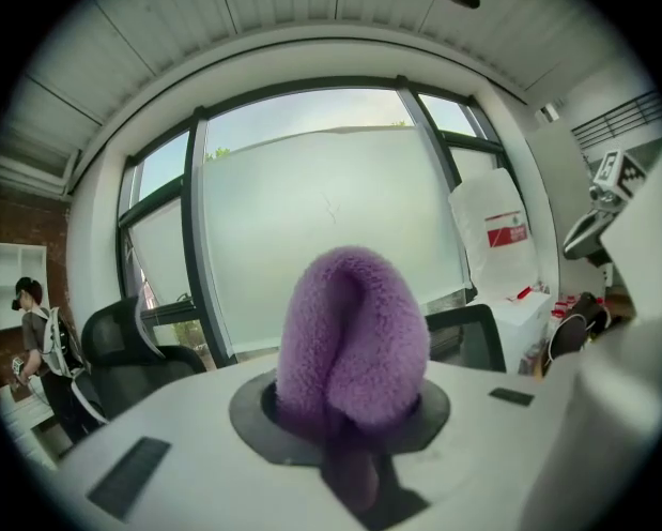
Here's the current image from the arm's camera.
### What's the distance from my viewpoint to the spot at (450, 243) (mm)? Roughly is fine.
967 mm.

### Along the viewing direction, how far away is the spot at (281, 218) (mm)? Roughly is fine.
910 mm.

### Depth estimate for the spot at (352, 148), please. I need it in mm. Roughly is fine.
921 mm.

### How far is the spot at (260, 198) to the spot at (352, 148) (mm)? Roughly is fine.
683 mm.

